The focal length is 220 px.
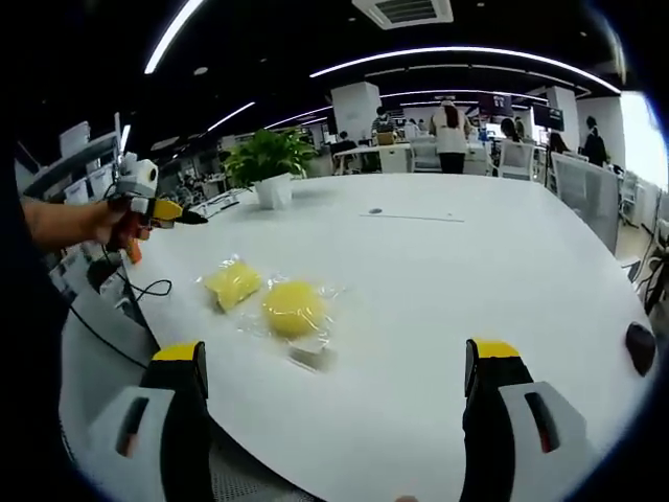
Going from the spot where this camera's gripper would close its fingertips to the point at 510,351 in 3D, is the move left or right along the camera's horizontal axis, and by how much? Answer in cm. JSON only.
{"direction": "right", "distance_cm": 7.6}

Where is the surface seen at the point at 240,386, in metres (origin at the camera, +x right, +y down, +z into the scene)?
(-0.111, 0.162, 0.203)

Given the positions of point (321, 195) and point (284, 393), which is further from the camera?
point (321, 195)

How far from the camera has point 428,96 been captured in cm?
461.4

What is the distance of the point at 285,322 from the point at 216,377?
0.12m

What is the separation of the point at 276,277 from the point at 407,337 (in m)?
0.27

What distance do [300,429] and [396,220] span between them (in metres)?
0.50

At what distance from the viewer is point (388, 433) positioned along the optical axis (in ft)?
0.46

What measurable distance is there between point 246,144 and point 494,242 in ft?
2.79

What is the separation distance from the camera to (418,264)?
14.29 inches

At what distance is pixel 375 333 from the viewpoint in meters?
0.25

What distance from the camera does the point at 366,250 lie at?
440 mm

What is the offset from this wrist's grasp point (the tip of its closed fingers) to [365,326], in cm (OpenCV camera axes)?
(2.6, 4.5, 13.8)

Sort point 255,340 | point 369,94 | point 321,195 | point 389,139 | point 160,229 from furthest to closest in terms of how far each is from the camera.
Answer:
point 369,94 → point 389,139 → point 160,229 → point 321,195 → point 255,340

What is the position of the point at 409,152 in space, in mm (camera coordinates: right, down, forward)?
(1085, -1417, 2917)

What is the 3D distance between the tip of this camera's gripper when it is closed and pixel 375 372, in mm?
111

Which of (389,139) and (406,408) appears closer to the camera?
(406,408)

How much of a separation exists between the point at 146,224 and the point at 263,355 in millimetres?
292

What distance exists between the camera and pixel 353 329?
0.26m

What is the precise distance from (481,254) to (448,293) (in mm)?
136

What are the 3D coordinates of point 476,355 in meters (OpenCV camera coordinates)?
(0.068, 0.052, 0.081)

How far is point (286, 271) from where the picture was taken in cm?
41.9

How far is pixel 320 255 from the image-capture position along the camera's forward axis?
0.45 m

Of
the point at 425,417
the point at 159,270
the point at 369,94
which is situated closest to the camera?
the point at 425,417

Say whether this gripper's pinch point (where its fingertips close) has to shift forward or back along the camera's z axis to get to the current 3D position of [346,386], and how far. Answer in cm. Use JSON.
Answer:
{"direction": "forward", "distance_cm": 6.6}

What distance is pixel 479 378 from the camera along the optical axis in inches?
2.61

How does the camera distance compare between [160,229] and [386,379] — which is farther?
[160,229]
